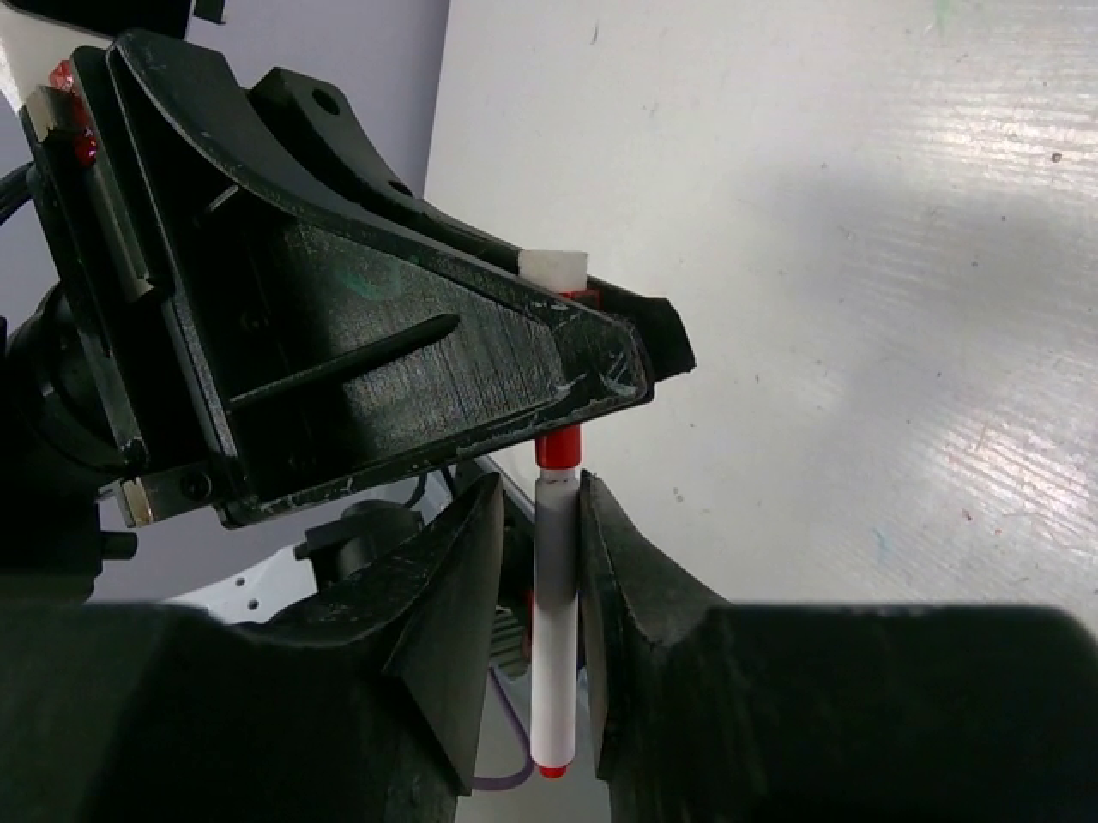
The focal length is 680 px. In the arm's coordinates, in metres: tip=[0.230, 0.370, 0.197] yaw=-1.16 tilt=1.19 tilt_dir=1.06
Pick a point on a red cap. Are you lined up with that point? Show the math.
Red cap: pixel (561, 446)
Going straight down, the gripper lands at: (538, 491)
Gap right in the image ≈ 0.021 m
Gap up in the image ≈ 0.013 m
Image right, in the arm's axes = (cos(yaw), sin(yaw)) = (cos(-1.16), sin(-1.16)) = (0.399, -0.917)
Image up, in the arm's axes = (-sin(yaw), cos(yaw)) = (0.917, 0.399)
Move = gap right × image right + gap up × image up = 0.021 × (0.399, -0.917) + 0.013 × (0.917, 0.399) = (0.020, -0.014) m
Target = tip + move = (0.230, 0.370) + (0.020, -0.014) = (0.250, 0.356) m
Length of the move = √(0.020² + (-0.014)²) = 0.024 m
Lined up (within 0.02 m)? 0.024 ≥ 0.02, so no
